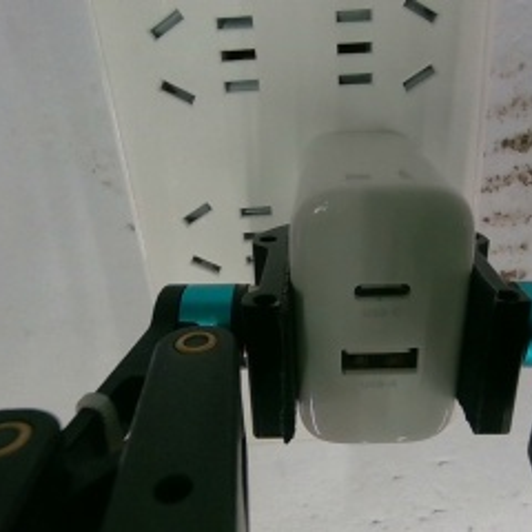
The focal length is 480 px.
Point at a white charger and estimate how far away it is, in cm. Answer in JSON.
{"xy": [382, 242], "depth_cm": 7.9}
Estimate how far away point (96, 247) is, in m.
0.151
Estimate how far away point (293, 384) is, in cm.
9.0
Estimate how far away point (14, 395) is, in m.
0.173
